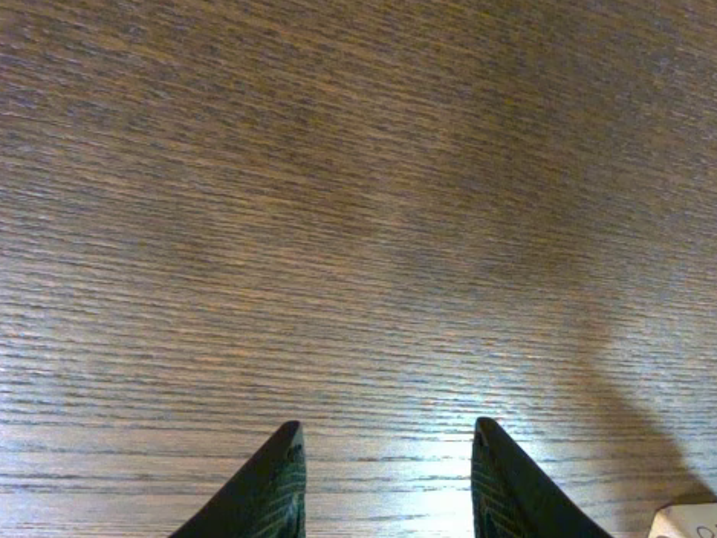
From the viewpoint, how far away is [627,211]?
0.127 meters

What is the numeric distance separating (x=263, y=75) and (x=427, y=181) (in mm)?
43

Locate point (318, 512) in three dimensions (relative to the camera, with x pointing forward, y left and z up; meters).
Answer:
(0.142, 0.011, -0.070)

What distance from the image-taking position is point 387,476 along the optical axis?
0.142 meters

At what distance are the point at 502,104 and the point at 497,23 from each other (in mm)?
18

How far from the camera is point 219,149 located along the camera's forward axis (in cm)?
11.0

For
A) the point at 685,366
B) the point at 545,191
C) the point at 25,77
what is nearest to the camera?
the point at 25,77

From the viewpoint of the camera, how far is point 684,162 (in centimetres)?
12.6

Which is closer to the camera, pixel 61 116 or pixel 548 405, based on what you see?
pixel 61 116

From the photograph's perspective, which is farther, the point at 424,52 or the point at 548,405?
the point at 548,405

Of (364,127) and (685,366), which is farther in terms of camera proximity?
(685,366)

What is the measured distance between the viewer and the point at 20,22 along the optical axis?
0.098 m

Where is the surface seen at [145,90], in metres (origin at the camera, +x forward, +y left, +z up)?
(0.105, 0.043, 0.037)

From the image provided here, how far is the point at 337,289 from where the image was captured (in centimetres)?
12.3

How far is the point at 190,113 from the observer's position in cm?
10.7

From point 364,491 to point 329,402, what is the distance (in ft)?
0.104

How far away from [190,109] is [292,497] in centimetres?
7.9

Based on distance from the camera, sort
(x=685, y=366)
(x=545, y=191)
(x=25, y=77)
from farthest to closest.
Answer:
(x=685, y=366)
(x=545, y=191)
(x=25, y=77)

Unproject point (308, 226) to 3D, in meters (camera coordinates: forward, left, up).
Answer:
(0.117, 0.012, 0.010)

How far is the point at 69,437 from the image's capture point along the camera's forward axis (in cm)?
12.5

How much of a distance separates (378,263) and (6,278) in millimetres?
81

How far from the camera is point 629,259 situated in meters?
0.132

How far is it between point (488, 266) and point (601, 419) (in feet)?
0.216
